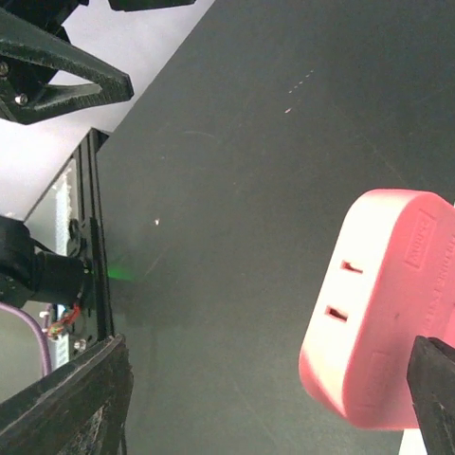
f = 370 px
Homework: in the wrist camera image, how far above or below the gripper axis is the pink block? Answer: Up: 1.5 cm
The pink block, left of the hand or right of it? Answer: Right
